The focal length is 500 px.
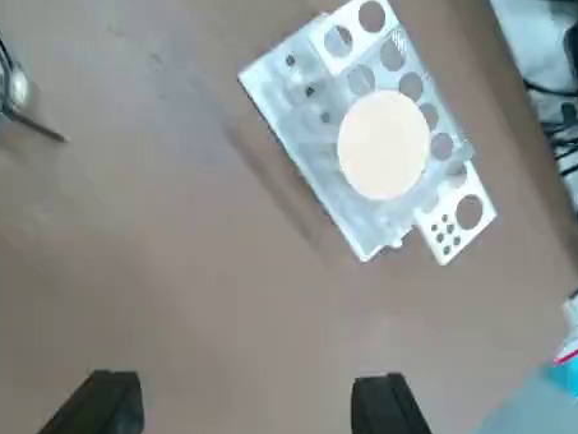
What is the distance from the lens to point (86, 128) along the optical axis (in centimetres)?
39.3

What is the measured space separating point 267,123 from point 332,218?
0.366 feet

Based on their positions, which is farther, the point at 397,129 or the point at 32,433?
the point at 32,433

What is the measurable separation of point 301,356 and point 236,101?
257 millimetres

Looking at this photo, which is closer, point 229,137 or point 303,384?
point 229,137

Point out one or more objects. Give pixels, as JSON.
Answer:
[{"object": "rack", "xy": [323, 147]}]

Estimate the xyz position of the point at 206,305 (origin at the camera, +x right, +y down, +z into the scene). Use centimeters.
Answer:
(-7.6, 8.2, 45.1)

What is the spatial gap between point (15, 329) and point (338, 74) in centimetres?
32.7

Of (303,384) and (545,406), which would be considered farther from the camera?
(545,406)

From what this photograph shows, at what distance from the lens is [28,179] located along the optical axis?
384 mm

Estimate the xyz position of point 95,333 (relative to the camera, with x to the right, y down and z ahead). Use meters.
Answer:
(-0.167, 0.101, 0.419)

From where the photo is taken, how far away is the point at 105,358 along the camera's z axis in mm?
425

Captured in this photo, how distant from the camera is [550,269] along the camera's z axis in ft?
1.978

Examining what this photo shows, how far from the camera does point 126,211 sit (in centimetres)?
41.4

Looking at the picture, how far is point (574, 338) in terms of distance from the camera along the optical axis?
639mm

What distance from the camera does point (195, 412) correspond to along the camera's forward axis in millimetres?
463

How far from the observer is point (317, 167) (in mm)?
464

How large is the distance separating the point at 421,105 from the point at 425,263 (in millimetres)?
202
